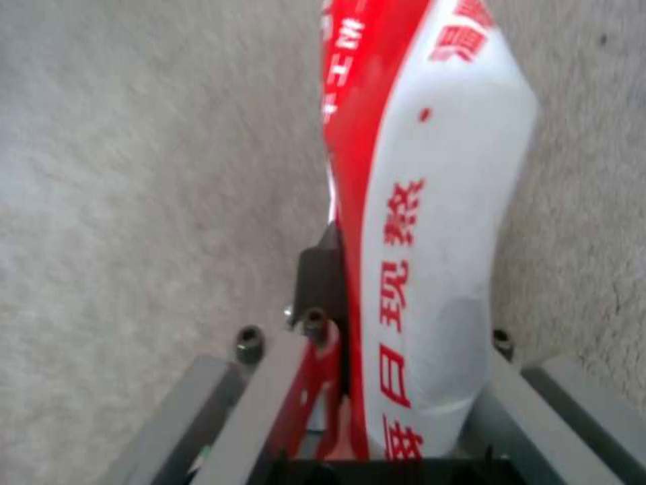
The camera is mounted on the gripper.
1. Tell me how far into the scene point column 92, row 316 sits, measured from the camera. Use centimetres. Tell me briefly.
Roughly 15cm from the viewpoint.
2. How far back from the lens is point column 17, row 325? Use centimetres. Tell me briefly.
Depth: 15cm.
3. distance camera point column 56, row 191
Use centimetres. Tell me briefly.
Approximately 15cm.
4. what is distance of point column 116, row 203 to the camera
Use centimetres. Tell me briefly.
Estimated at 15cm.
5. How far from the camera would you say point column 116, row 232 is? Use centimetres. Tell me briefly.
Roughly 15cm.
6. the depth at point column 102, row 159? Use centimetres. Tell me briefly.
Roughly 15cm.
